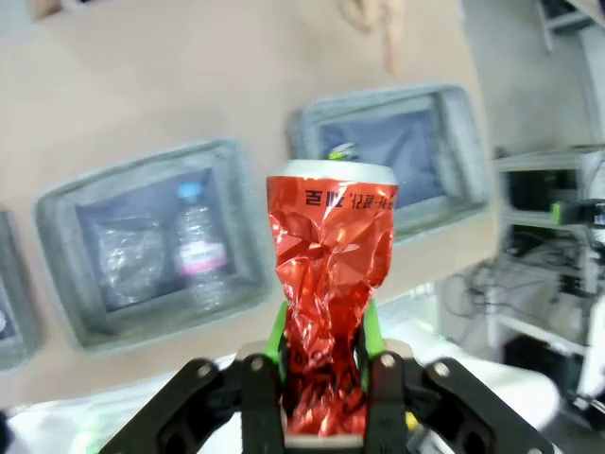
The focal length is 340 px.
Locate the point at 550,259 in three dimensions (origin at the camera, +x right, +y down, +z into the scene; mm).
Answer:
(1262, 140, 1463)

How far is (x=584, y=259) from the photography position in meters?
1.169

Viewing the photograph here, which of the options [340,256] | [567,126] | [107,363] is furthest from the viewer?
[567,126]

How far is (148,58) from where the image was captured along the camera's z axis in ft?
1.374

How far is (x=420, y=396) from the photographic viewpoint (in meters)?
0.095

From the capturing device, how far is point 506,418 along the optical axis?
0.075 meters

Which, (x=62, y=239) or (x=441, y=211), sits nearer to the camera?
(x=62, y=239)

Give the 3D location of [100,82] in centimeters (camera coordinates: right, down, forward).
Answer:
(-30.0, -21.7, 40.1)

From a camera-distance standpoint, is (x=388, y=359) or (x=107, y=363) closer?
(x=388, y=359)

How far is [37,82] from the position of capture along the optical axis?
1.201 ft

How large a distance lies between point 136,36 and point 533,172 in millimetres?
1812

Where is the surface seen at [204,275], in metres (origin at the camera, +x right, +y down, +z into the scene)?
(-0.147, 0.062, 0.475)

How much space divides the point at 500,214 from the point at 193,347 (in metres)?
1.712

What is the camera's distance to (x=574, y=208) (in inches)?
11.46

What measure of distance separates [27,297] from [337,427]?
19.50 inches

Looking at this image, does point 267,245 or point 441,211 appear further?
point 441,211

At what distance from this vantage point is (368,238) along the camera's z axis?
0.441ft

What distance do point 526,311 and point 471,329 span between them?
0.548m

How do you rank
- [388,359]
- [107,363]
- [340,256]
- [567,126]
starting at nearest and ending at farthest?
[388,359] → [340,256] → [107,363] → [567,126]

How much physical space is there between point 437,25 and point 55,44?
0.679 meters

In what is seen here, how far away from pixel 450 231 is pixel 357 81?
32.0 cm

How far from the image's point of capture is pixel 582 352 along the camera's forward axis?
1168 mm

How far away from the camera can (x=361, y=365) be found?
0.416ft
